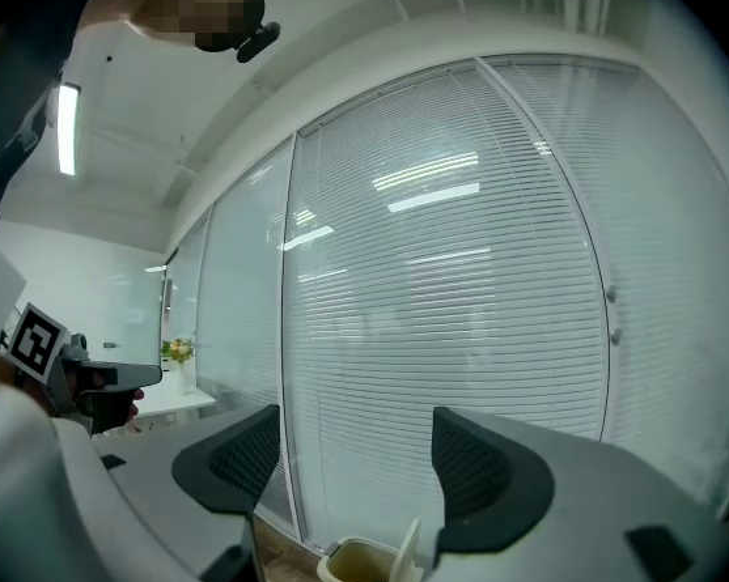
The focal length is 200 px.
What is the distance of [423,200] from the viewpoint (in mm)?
534

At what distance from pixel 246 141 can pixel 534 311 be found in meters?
1.967

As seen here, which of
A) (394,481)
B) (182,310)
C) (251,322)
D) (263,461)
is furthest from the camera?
(182,310)

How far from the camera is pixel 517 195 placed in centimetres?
41.4

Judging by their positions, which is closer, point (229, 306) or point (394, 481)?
point (394, 481)

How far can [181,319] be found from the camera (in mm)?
1354

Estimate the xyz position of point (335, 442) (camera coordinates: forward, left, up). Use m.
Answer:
(0.540, 0.094, -0.497)

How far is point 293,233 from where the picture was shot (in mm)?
759

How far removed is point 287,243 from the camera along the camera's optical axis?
763 mm

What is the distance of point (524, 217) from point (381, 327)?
18.46 inches

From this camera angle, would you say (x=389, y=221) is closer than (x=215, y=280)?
Yes

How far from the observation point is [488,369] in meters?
0.390

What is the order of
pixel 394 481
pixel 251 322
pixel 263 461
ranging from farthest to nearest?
pixel 251 322, pixel 394 481, pixel 263 461

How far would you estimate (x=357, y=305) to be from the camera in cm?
58.0

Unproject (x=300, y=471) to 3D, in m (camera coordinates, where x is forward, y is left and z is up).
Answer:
(0.589, 0.257, -0.721)

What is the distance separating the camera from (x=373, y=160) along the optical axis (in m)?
0.640

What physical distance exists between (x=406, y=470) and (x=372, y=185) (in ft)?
2.887

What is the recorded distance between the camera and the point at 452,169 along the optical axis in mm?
507

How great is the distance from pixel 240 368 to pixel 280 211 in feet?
2.539

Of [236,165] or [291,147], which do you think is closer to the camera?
[291,147]

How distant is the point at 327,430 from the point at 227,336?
0.748 metres

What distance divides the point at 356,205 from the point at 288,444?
0.936 m

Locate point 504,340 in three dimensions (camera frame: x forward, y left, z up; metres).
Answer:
(0.385, -0.317, -0.108)
